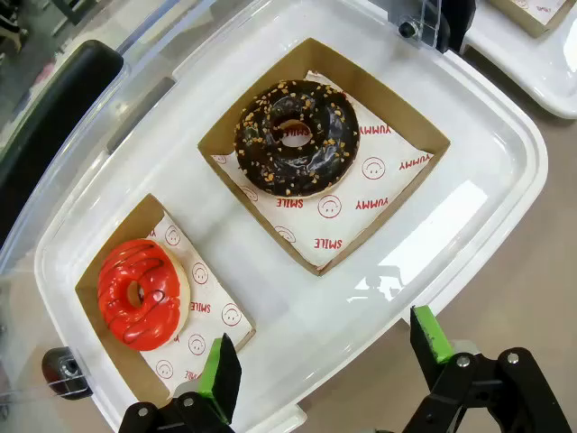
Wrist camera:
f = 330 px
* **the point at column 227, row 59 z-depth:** 28.6 cm
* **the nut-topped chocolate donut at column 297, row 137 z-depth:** 23.8 cm
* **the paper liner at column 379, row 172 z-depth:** 23.8 cm
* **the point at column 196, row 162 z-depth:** 27.8 cm
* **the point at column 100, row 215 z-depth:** 29.8 cm
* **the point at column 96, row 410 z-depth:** 27.9 cm
